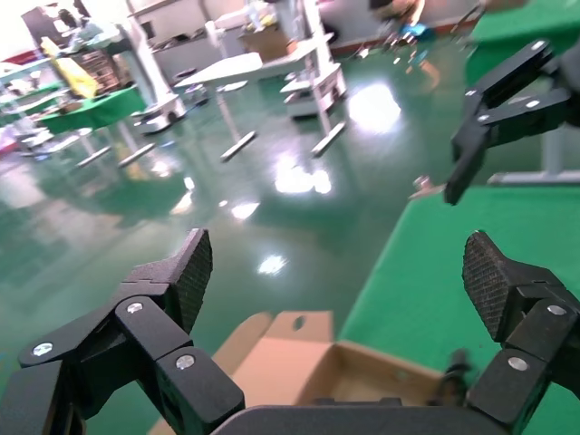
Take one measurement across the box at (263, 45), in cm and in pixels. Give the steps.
True size: about 32.7 cm
Edge pixels: (247, 50), (288, 38)
Size in the image = sqrt((288 - 247)^2 + (50 - 38)^2) = 43 px
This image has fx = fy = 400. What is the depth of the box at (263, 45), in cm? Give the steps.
Distance = focal length * true size / size in the image = 400 * 32.7 / 43 = 304.2 cm
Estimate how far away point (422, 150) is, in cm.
272.4
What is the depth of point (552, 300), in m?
0.109
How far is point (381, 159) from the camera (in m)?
2.792
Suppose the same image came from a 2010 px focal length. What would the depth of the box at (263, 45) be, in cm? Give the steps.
Distance = focal length * true size / size in the image = 2010 * 32.7 / 43 = 1528.5 cm
